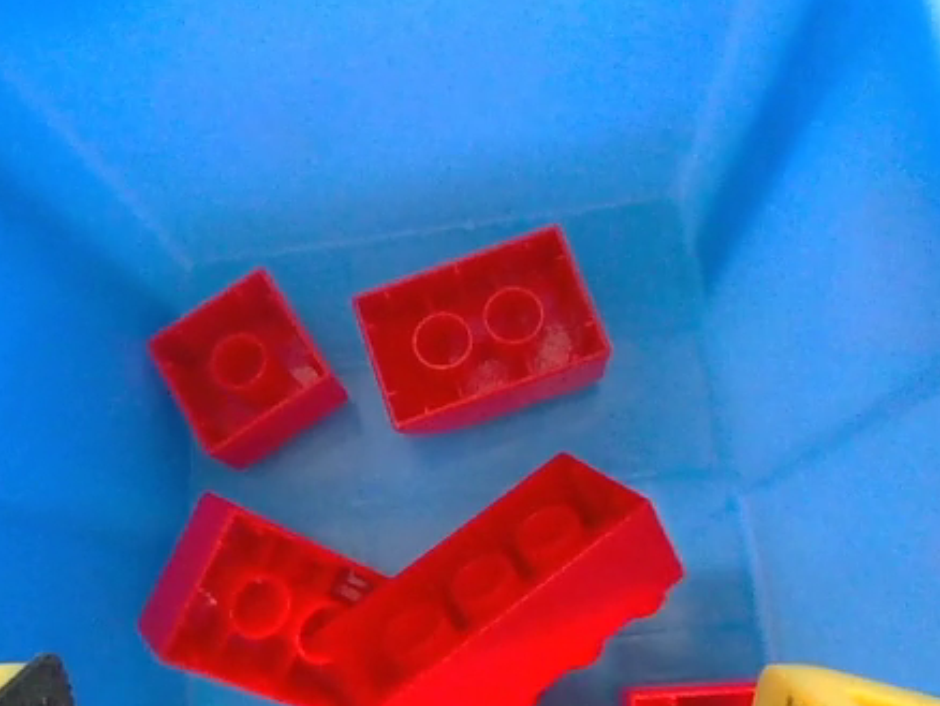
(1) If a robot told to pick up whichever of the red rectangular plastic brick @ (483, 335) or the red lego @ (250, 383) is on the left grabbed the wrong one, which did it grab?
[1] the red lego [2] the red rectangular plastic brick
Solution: [2] the red rectangular plastic brick
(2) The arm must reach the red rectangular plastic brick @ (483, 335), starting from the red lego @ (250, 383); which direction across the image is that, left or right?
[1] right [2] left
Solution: [1] right
